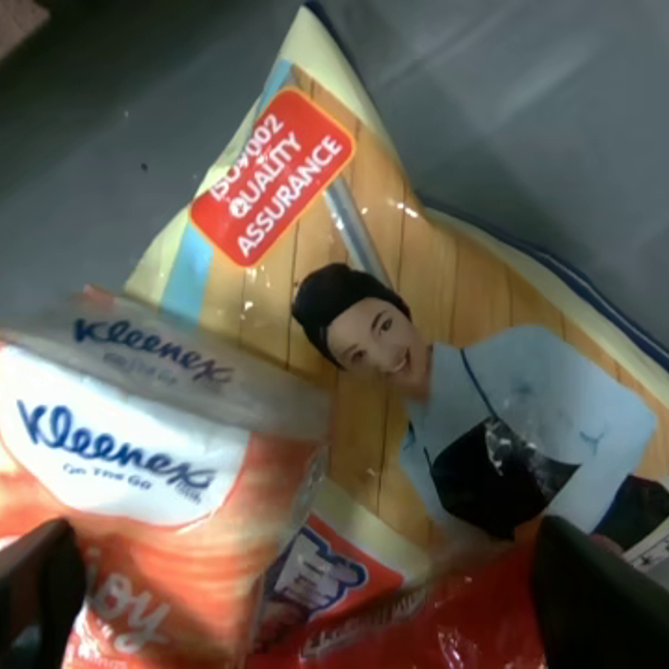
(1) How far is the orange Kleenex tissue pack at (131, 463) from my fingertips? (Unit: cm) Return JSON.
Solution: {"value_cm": 3}
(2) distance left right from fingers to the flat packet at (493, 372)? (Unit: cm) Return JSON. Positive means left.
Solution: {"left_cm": -3}
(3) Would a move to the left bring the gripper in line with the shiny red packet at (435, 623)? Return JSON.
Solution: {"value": false}
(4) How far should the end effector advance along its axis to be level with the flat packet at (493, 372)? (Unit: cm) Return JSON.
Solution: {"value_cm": 2}
